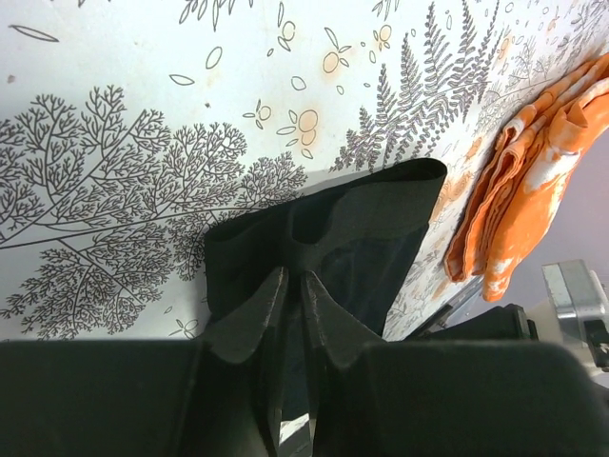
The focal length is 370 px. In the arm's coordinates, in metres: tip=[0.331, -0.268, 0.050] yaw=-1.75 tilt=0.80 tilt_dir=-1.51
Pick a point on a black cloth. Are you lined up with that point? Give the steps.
Black cloth: pixel (356, 232)
Spot straight below the gripper: (258, 250)
Gap right in the image ≈ 0.068 m
Gap up in the image ≈ -0.029 m (measured parallel to the ground, though from here the point appears above the landing spot)
Image right, in the arm's axes = (cos(yaw), sin(yaw)) = (cos(-1.75), sin(-1.75)) = (-0.178, -0.984)
Image up, in the arm's axes = (-sin(yaw), cos(yaw)) = (0.984, -0.178)
Move = gap right × image right + gap up × image up = 0.068 × (-0.178, -0.984) + (-0.029) × (0.984, -0.178) = (-0.041, -0.062) m
New position = tip + move = (0.331, -0.268) + (-0.041, -0.062) = (0.290, -0.330) m
Distance to move = √((-0.041)² + (-0.062)²) = 0.074 m
Lined up (within 0.02 m)? 0.074 ≥ 0.02, so no
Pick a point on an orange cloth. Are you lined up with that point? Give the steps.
Orange cloth: pixel (542, 145)
Spot straight below the gripper: (258, 250)
Gap right in the image ≈ 0.291 m
Gap up in the image ≈ -0.043 m (measured parallel to the ground, though from here the point appears above the landing spot)
Image right, in the arm's axes = (cos(yaw), sin(yaw)) = (cos(-1.75), sin(-1.75)) = (-0.178, -0.984)
Image up, in the arm's axes = (-sin(yaw), cos(yaw)) = (0.984, -0.178)
Move = gap right × image right + gap up × image up = 0.291 × (-0.178, -0.984) + (-0.043) × (0.984, -0.178) = (-0.094, -0.279) m
New position = tip + move = (0.331, -0.268) + (-0.094, -0.279) = (0.237, -0.547) m
Distance to move = √((-0.094)² + (-0.279)²) = 0.294 m
Lined up (within 0.02 m)? 0.294 ≥ 0.02, so no
